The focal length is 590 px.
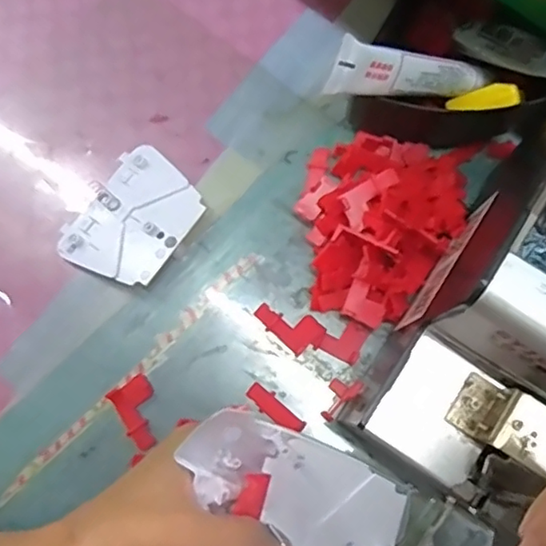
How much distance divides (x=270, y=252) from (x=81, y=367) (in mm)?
128

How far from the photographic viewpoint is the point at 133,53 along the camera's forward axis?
15.16 inches

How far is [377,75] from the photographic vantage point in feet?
0.979

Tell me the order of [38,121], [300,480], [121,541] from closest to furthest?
[121,541] → [300,480] → [38,121]

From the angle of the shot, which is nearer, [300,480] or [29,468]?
[300,480]

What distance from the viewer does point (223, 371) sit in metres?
0.342

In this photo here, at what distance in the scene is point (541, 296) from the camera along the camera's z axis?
0.672 feet

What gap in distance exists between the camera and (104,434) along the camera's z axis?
13.13 inches

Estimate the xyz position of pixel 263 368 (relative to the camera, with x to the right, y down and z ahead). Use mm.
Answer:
(-6, 55, 342)

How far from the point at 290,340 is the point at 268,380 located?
0.088ft

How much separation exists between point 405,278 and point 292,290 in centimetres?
6.6

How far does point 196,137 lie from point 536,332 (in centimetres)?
24.1

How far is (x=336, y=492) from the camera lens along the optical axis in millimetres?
270

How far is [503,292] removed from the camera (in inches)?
8.08

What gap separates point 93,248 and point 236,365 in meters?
0.107

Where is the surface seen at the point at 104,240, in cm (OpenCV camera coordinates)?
(-9.8, -1.9, 34.6)

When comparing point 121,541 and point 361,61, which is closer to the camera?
point 121,541

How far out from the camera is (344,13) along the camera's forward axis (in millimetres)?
392

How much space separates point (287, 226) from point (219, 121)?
8.1cm

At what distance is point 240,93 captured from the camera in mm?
379

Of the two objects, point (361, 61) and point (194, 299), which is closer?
point (361, 61)

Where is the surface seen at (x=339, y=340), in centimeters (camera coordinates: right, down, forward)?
(3.9, 4.0, 34.7)

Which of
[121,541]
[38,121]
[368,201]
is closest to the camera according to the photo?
[121,541]
